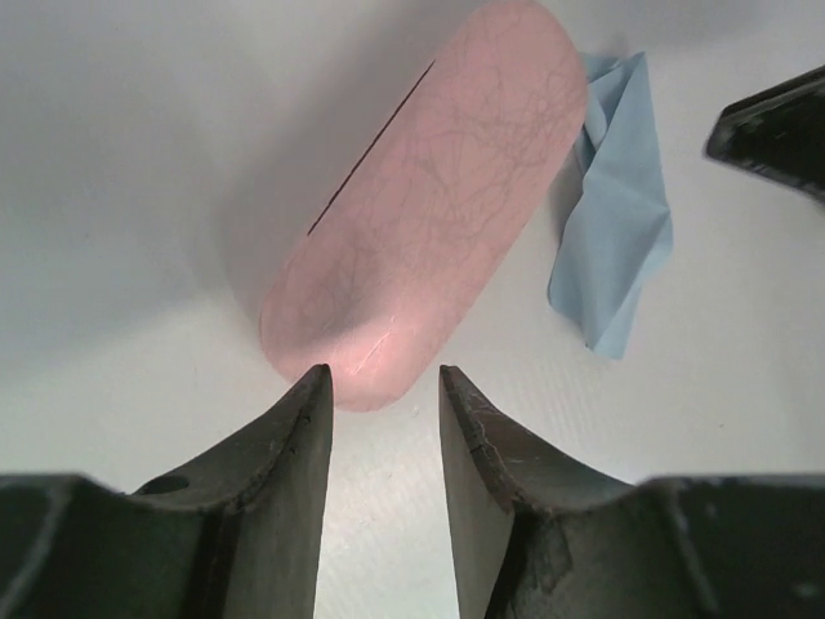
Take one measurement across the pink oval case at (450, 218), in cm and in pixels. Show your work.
True size ≈ 5.9 cm
Edges: (364, 156), (503, 256)
Apparent size = √((503 − 364)² + (256 − 156)²) = 171 px
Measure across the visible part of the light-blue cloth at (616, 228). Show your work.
True size ≈ 13.0 cm
Edges: (597, 353), (643, 54)
Apparent size = √((643 − 597)² + (353 − 54)²) = 303 px
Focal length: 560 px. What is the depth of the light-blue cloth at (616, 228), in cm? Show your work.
Depth = focal length × true size ÷ apparent size = 560 × 13.0 ÷ 303 = 24.0 cm
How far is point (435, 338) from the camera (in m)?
0.186
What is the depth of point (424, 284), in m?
0.179
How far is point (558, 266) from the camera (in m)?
0.241
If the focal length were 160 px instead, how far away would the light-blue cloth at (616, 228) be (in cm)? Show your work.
Depth = focal length × true size ÷ apparent size = 160 × 13.0 ÷ 303 = 6.9 cm
